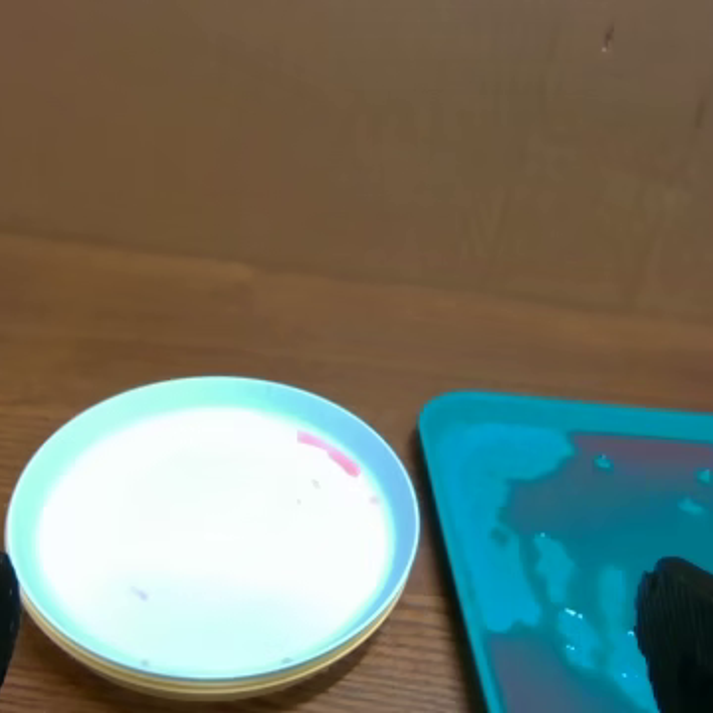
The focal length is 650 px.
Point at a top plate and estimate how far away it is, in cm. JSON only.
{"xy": [214, 509], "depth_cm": 31.7}
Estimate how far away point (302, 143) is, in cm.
56.5
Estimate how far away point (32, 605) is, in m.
0.24
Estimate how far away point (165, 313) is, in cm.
50.2
